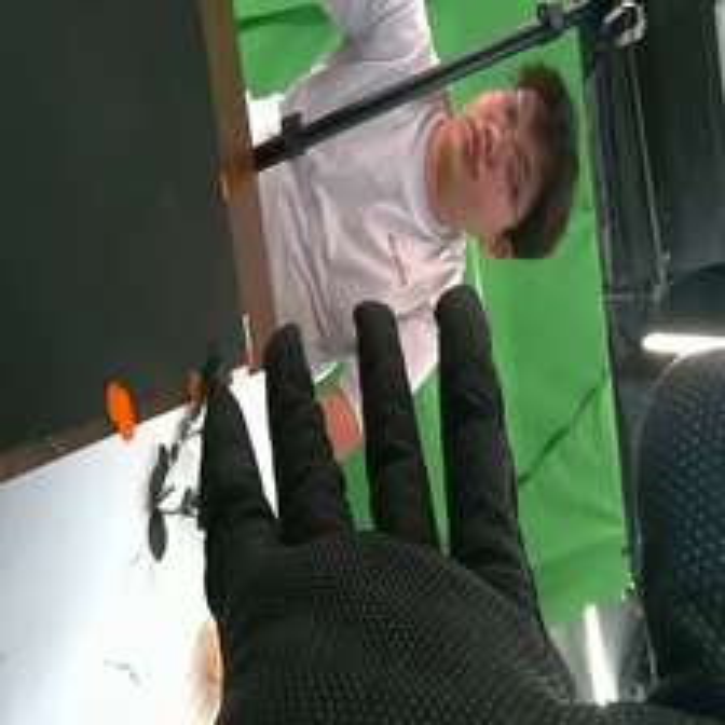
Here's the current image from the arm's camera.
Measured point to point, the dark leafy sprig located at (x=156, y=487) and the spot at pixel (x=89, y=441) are two inches apart.
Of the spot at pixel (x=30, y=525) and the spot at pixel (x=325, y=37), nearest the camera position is the spot at pixel (x=30, y=525).
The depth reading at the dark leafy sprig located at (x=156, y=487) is nine inches.
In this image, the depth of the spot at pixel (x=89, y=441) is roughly seven inches.
